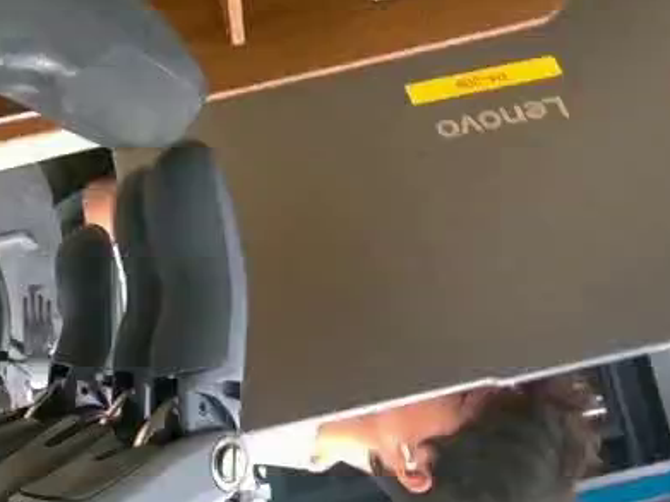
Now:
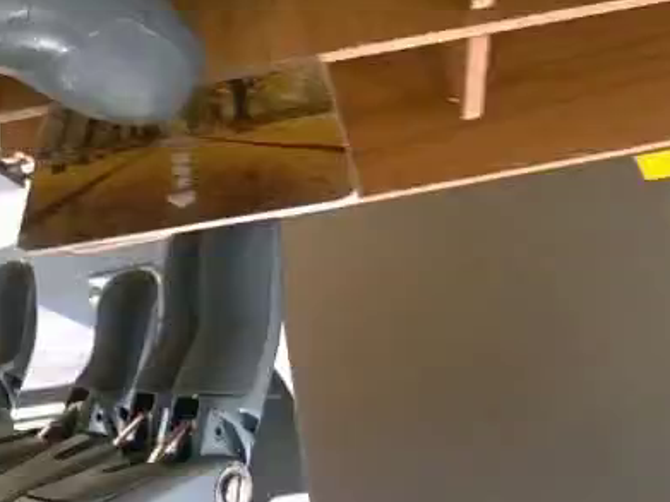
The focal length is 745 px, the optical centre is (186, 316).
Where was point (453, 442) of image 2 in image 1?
[268, 318]
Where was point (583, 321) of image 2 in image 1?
[366, 217]
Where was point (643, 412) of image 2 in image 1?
[409, 282]
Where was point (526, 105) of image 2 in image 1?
[275, 35]
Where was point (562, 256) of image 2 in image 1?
[350, 167]
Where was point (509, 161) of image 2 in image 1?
[266, 74]
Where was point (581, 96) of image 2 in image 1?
[314, 26]
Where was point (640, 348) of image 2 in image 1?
[407, 235]
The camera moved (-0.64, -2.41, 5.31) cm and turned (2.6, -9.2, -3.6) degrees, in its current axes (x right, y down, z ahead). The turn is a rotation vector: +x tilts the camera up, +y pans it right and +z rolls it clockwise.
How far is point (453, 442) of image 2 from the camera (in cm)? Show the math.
In image 1: (268, 318)
Lens distortion: small
Corrected for the turn = (268, 318) rotated by (-2.6, 9.2, 3.6) degrees = (391, 362)
Disparity in y = 362 − 442 = -80 px
Pixels from centre = 362 − 316 = 46 px
Depth = (focal length × move down − pixels from centre × move ahead) ÷ disparity = (745 × (-2.41) − 46 × 5.31) ÷ (-80) = (-1795.45 − 244.26) ÷ (-80) = -2039.71 ÷ (-80) = 25.5 cm
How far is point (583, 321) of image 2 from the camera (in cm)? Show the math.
In image 1: (366, 217)
Lens distortion: small
Corrected for the turn = (366, 217) rotated by (-2.6, 9.2, 3.6) degrees = (503, 263)
Disparity in x = 503 − 583 = -80 px
Pixels from centre = 503 − 186 = 317 px
Depth = (focal length × move right − pixels from centre × move ahead) ÷ disparity = (745 × (-0.64) − 317 × 5.31) ÷ (-80) = (-476.8 − 1683.27) ÷ (-80) = -2160.07 ÷ (-80) = 27.0 cm
